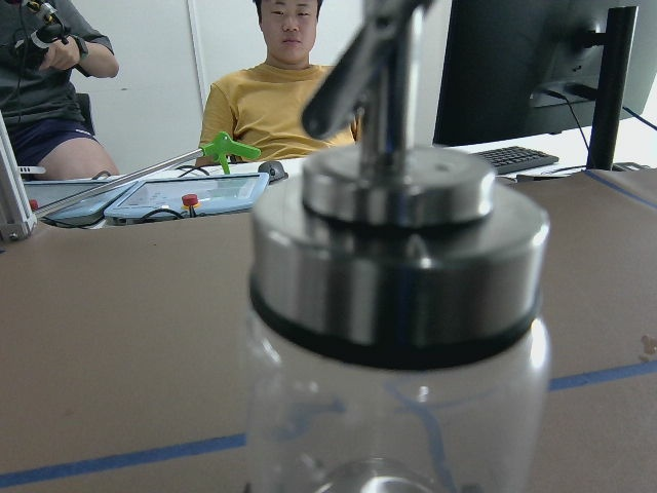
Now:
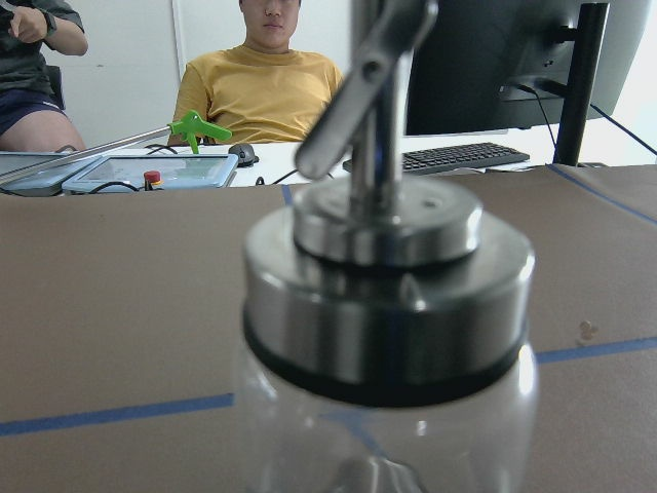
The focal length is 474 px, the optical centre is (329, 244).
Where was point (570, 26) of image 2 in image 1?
[597, 30]
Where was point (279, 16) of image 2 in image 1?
[297, 31]
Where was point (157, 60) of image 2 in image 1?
[179, 80]
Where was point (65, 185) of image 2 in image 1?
[107, 212]
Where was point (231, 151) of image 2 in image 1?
[261, 169]
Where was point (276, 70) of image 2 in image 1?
[298, 85]
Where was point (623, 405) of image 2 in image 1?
out of view
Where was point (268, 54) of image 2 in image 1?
[289, 70]
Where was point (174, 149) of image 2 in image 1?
[205, 169]
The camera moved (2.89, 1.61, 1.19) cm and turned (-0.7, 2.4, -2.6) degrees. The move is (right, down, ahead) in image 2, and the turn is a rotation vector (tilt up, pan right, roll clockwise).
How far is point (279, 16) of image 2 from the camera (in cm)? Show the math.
Same point in image 1: (297, 31)
Lens distortion: small
With the camera's turn undone = (297, 31) rotated by (0.7, -2.4, 2.6) degrees = (287, 22)
Shift in x = 287 - 279 = 8 px, too small to triangulate
Depth by eye ~ 143.0 cm
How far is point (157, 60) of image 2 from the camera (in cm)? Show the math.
Same point in image 1: (179, 80)
Lens distortion: small
With the camera's turn undone = (179, 80) rotated by (0.7, -2.4, 2.6) degrees = (164, 64)
Shift in x = 164 - 157 = 7 px, too small to triangulate
Depth by eye ~ 224.3 cm
